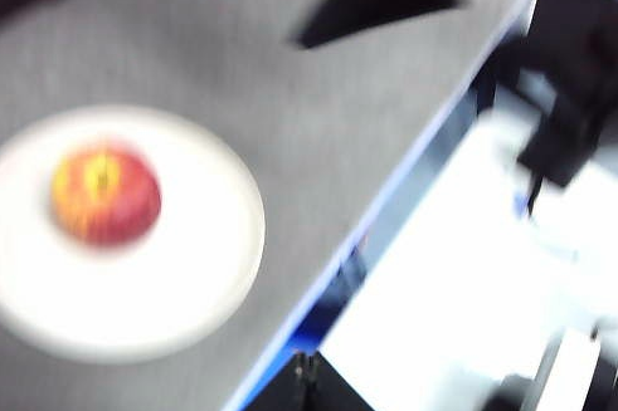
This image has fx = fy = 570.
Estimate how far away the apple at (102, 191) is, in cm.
41.9
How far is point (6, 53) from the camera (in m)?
0.497
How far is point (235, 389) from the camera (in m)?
0.384
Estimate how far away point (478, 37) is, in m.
0.665
